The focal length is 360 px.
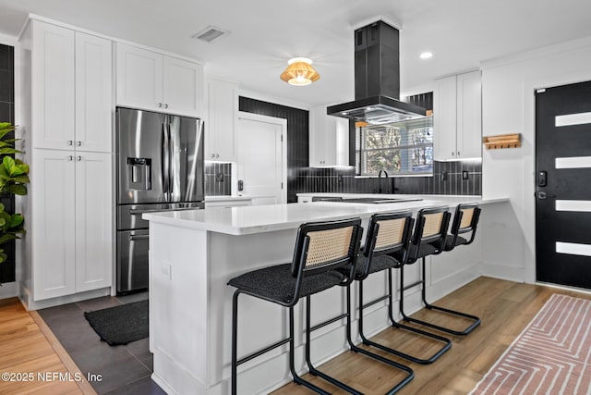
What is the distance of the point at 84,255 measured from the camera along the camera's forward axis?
3.33m

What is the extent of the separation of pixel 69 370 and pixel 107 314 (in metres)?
0.91

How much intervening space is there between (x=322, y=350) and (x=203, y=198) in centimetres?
245

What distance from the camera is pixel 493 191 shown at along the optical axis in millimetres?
4254

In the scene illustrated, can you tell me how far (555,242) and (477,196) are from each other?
39.1 inches

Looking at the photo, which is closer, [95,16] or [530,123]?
[95,16]

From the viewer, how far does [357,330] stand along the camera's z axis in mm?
2473

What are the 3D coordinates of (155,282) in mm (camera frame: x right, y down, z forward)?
(-795, 483, 2074)

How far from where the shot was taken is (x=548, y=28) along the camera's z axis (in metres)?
3.34

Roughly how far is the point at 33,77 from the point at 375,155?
4.51 metres

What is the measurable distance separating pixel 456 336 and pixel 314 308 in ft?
3.77

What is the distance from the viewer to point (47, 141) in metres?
3.12

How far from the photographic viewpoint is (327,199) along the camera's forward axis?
573 cm

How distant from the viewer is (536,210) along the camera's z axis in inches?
155

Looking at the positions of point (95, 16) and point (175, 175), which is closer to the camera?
point (95, 16)

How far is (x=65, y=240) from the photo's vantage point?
322cm

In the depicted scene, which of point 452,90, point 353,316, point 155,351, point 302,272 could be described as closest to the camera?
point 302,272

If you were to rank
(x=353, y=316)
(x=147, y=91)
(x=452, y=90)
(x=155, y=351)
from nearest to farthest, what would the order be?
(x=155, y=351) < (x=353, y=316) < (x=147, y=91) < (x=452, y=90)

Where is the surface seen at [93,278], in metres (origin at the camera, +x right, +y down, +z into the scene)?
(-1.88, 0.76, 3.40)

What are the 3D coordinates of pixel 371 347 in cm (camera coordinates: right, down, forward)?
(50, 99, 241)

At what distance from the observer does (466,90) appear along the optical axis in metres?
4.52

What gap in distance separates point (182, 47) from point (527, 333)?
397cm
